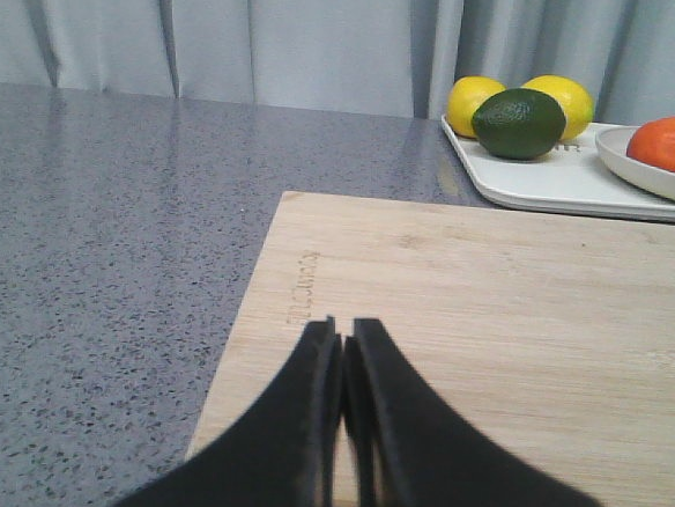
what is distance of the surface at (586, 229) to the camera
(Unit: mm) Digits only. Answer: 357
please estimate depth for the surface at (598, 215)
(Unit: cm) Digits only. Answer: 42.1
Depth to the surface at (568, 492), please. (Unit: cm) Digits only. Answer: 6.3
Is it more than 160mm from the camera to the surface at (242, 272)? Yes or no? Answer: yes
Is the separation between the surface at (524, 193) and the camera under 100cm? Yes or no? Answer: yes
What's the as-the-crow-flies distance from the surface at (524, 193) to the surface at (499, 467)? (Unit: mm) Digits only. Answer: 409
